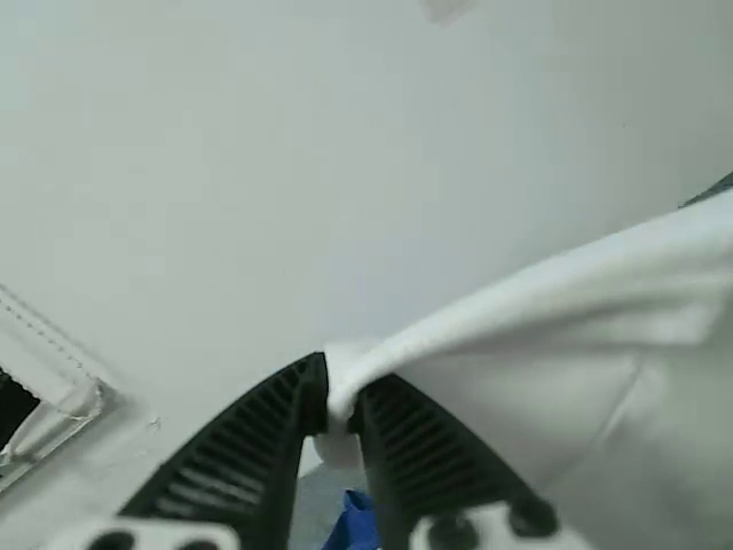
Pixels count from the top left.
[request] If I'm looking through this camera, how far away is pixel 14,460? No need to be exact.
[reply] 55 cm
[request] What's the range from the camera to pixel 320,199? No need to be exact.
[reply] 54 cm
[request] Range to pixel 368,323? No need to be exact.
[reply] 59 cm
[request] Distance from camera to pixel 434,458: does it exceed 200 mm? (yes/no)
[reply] No
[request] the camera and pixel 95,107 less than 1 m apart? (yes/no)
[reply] Yes
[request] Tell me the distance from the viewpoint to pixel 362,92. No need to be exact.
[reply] 52 cm
